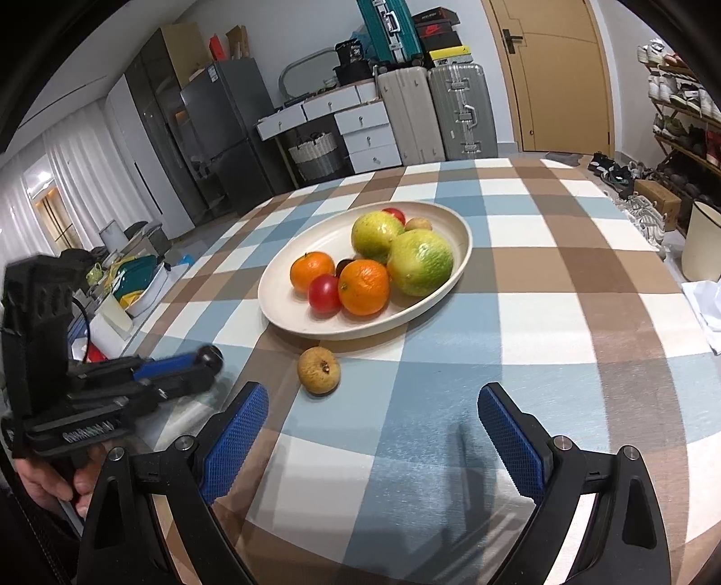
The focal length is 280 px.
Operator: Where in the image can you see a small brown fruit?
Robot: (319, 370)
Operator: What's the z-distance of the cream plate from the camera (millimeters)?
Robot: 253
Operator: Is it pixel (564, 124) or pixel (471, 349) that's farther from the camera?
Robot: pixel (564, 124)
Operator: camera distance: pixel (443, 121) less than pixel (525, 226)? Return a boolean.
Robot: False
